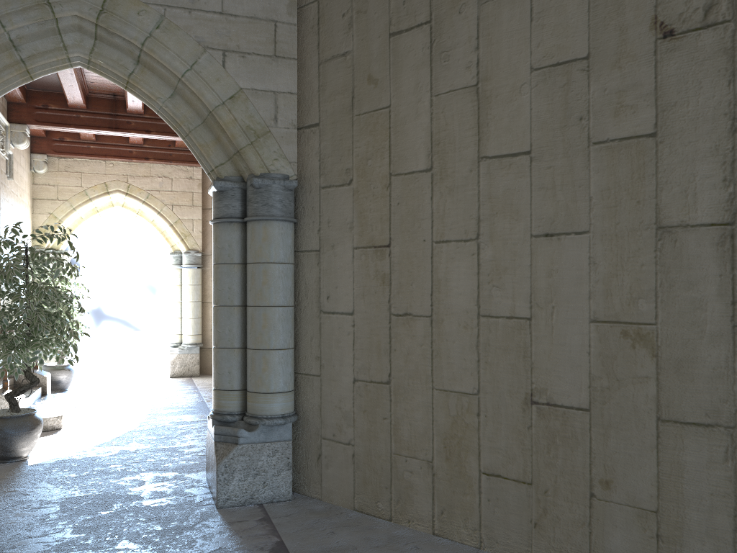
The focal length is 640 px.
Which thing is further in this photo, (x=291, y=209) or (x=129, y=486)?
(x=129, y=486)

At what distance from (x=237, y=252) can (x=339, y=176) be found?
0.70 m

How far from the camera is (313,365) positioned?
350 centimetres

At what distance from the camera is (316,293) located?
348cm

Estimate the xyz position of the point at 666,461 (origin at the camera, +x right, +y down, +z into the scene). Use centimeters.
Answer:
(106, 55, 227)

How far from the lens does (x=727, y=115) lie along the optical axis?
213cm

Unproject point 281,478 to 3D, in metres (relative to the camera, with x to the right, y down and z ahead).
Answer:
(-0.47, 0.93, 3.44)

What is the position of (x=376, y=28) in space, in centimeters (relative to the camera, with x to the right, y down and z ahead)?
(4, -138, 317)

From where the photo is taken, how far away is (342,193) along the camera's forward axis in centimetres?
333

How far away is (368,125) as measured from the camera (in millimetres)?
3212

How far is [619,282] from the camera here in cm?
238

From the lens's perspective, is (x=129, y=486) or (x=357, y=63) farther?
(x=129, y=486)

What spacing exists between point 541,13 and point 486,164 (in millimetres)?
628

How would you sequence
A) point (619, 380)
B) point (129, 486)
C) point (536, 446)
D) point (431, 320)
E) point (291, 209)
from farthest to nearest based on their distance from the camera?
point (129, 486) > point (291, 209) > point (431, 320) > point (536, 446) > point (619, 380)

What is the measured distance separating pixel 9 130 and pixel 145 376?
374 centimetres

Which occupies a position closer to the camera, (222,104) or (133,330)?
(222,104)

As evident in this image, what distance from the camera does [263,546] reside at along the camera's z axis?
2818mm

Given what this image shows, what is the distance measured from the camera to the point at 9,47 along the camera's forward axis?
123 inches

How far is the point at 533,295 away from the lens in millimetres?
2610

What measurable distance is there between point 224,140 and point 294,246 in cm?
68

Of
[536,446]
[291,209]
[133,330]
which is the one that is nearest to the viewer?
[536,446]

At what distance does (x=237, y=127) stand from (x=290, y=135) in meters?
0.28

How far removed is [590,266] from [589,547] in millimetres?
1086
